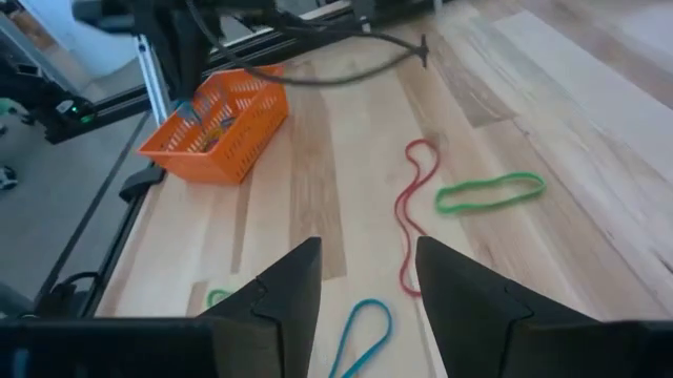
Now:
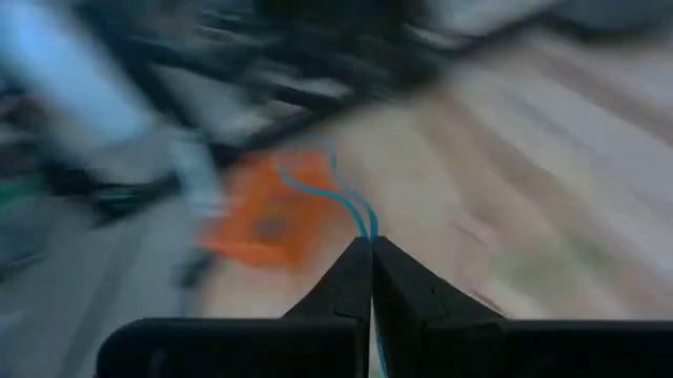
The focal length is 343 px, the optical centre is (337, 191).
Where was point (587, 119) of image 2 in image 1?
[569, 60]
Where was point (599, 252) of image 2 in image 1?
[545, 190]
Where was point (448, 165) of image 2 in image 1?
[414, 97]
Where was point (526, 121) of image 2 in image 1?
[505, 59]
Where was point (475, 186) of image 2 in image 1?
[436, 119]
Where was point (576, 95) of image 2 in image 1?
[565, 35]
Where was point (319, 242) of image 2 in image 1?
[267, 164]
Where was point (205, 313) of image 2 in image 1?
[142, 224]
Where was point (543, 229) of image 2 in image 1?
[493, 164]
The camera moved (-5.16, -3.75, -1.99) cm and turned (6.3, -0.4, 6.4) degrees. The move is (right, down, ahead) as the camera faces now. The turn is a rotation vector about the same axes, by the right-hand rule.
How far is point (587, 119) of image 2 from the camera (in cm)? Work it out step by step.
Match in image 1: (569, 60)
Lens distortion: small
With the camera's turn undone = (569, 60) rotated by (-6.3, 0.4, -6.4) degrees = (550, 77)
Shift in y = 77 - 119 = -42 px
Pixels from centre = 77 - 191 = -114 px
Depth = (focal length * move down - pixels from centre * move ahead) / shift = (343 * (-3.75) - (-114) * (-1.99)) / (-42) = (-1286.25 - 226.86) / (-42) = -1513.11 / (-42) = 36.0 cm
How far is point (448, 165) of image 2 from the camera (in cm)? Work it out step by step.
Match in image 1: (414, 97)
Lens distortion: small
With the camera's turn undone = (414, 97) rotated by (-6.3, 0.4, -6.4) degrees = (406, 128)
Shift in x = 406 - 448 = -42 px
Pixels from centre = 406 - 337 = 69 px
Depth = (focal length * move right - pixels from centre * move ahead) / shift = (343 * (-5.16) - 69 * (-1.99)) / (-42) = (-1769.88 - (-137.31)) / (-42) = -1632.57 / (-42) = 38.9 cm
